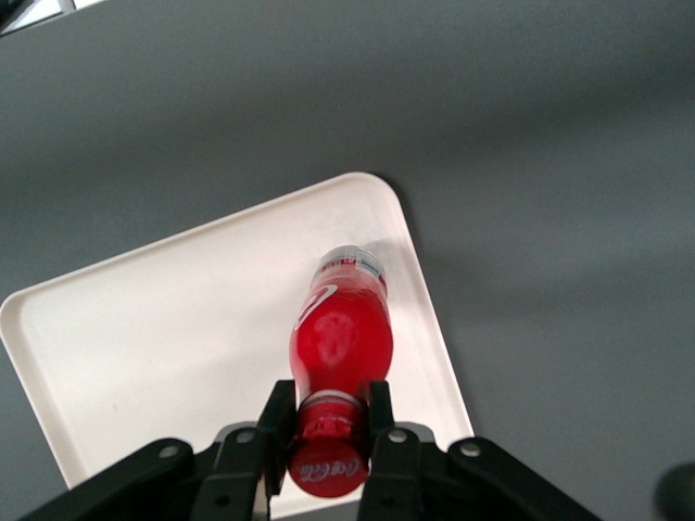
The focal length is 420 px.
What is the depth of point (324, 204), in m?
0.331
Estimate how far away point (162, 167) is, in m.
0.339
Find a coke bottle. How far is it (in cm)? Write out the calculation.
Pixel: (339, 332)
Opposite edges: (292, 371), (388, 371)
Size in pixels = 388 - 292 = 96 px
True size ≈ 4.2 cm
Depth = focal length × true size / size in pixels = 420 × 4.2 / 96 = 18.4 cm
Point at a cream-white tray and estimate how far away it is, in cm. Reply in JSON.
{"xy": [163, 337], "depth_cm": 36.1}
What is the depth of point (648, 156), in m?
0.304
